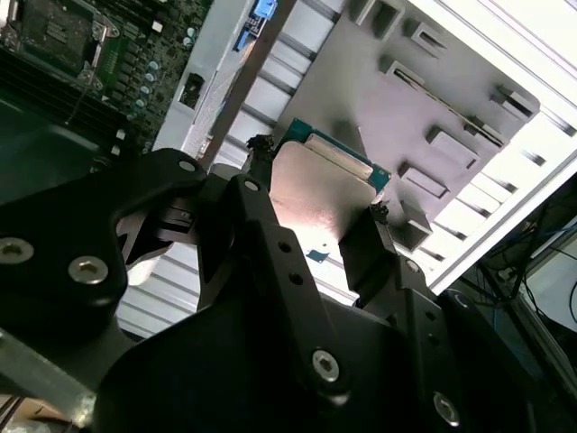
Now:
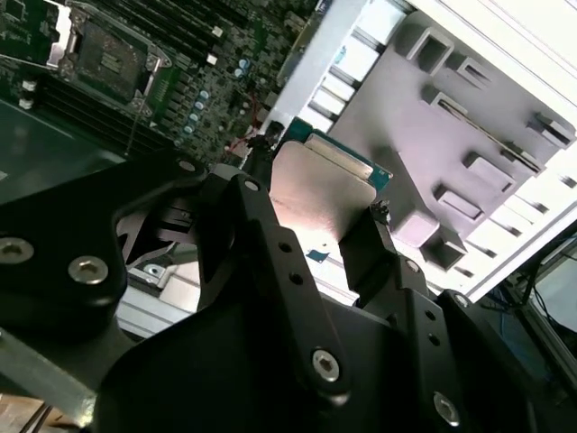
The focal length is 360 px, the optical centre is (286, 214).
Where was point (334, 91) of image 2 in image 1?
[289, 63]
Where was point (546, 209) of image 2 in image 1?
[515, 188]
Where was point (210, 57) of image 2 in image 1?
[155, 24]
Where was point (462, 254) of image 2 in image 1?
[426, 234]
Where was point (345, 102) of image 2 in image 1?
[301, 74]
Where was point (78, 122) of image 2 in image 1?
[28, 95]
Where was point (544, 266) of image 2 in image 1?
[535, 260]
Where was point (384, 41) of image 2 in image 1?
[338, 9]
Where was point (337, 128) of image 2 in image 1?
[294, 103]
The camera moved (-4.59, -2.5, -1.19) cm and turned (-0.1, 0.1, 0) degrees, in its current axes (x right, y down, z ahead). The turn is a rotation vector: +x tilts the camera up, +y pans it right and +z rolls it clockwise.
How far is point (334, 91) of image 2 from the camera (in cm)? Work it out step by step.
Same point in image 1: (289, 63)
Lens distortion: small
Without the rotation = (289, 63) rotated by (0.1, -0.1, 0) degrees = (288, 62)
Shift in x = 288 - 334 = -46 px
Pixels from centre = 288 - 286 = 2 px
Depth = (focal length · move right - pixels from centre · move ahead) / shift = (360 · (-4.59) - 2 · (-1.19)) / (-46) = (-1652.4 - (-2.38)) / (-46) = -1650.02 / (-46) = 35.9 cm
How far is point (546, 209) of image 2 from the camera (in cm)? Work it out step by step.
Same point in image 1: (515, 188)
Lens distortion: small
Without the rotation = (515, 188) rotated by (0.1, -0.1, 0) degrees = (514, 187)
Shift in x = 514 - 546 = -32 px
Pixels from centre = 514 - 286 = 228 px
Depth = (focal length · move right - pixels from centre · move ahead) / shift = (360 · (-4.59) - 228 · (-1.19)) / (-32) = (-1652.4 - (-271.32)) / (-32) = -1381.08 / (-32) = 43.2 cm
